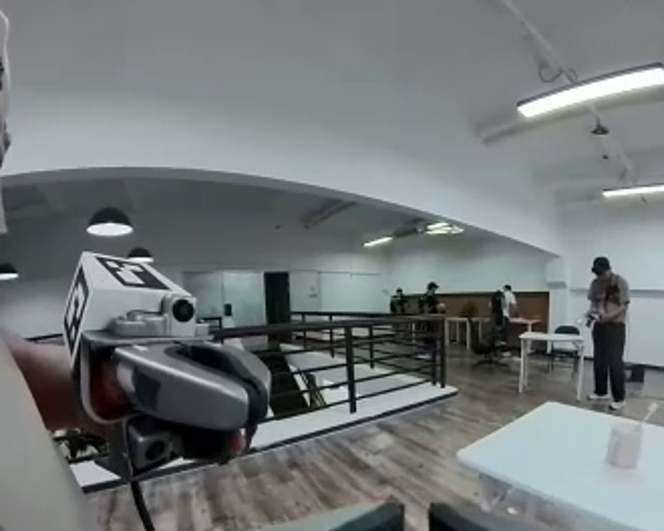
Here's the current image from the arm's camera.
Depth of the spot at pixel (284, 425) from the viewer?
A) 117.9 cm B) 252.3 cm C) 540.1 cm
B
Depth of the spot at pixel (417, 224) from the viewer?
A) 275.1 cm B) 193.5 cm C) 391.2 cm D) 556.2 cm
D
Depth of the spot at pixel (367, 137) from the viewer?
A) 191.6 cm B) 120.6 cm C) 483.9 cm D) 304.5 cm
D
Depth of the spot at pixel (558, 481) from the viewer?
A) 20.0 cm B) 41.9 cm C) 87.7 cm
B
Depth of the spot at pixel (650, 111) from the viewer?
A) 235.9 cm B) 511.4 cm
A
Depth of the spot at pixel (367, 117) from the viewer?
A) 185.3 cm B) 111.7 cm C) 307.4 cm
C
